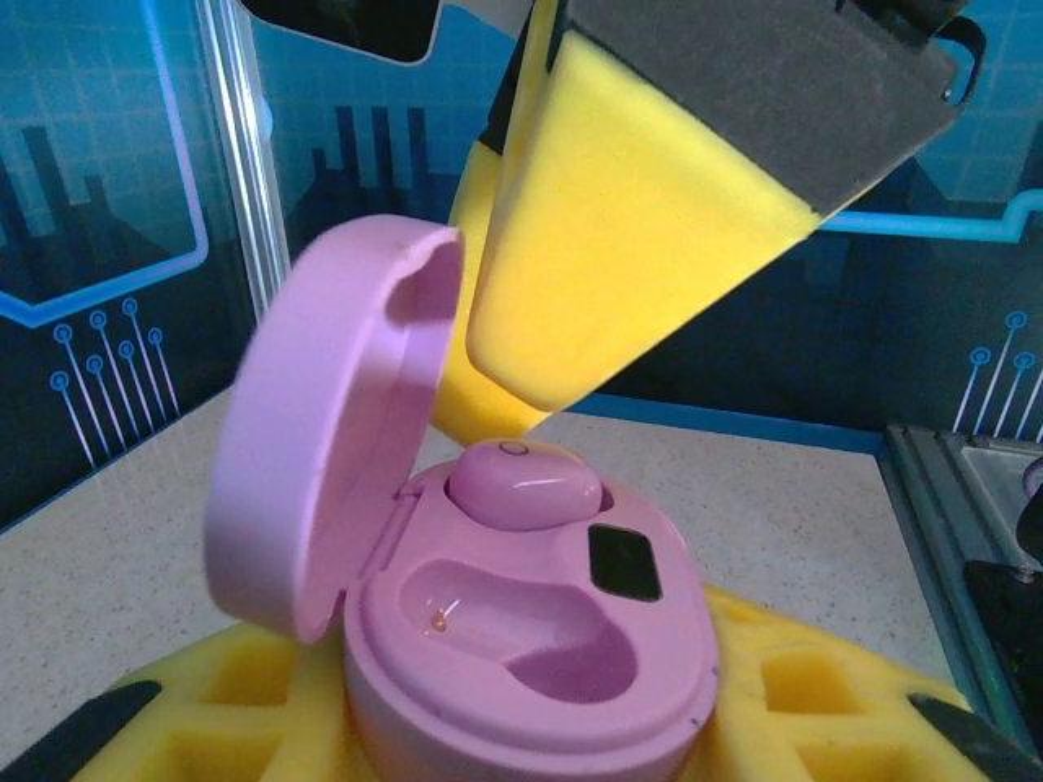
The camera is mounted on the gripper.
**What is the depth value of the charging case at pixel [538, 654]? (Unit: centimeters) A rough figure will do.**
7

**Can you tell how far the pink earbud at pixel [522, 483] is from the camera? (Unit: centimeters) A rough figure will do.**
8

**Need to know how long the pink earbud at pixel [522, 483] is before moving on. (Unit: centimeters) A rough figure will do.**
2

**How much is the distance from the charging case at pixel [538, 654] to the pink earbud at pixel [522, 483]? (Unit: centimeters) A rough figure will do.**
2

